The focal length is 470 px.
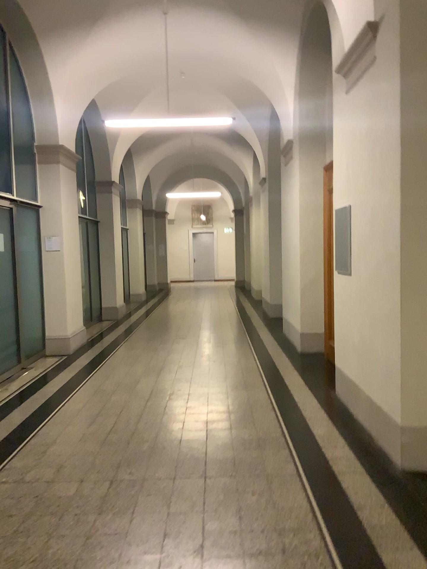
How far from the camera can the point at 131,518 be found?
261 cm

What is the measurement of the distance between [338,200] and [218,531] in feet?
9.98

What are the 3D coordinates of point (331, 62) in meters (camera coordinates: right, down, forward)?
(1.13, -2.06, 4.52)

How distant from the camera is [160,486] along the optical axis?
294cm

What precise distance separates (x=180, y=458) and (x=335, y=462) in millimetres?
1071

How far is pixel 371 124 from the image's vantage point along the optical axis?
3.40 metres

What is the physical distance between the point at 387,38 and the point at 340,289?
221cm

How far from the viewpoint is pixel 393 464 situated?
3.11m

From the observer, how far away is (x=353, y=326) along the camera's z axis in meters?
4.08

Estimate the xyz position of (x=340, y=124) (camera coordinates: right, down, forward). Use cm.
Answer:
(117, -141, 432)

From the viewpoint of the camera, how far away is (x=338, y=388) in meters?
4.73

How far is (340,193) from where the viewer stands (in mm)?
4332

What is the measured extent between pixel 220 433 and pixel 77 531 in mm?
1477

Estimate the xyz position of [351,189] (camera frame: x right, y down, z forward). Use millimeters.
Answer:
(1169, -752, 3982)

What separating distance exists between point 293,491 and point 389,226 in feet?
5.84

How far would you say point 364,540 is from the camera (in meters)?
2.37

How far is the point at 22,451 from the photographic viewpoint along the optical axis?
11.5 ft

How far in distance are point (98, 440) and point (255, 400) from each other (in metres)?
1.56
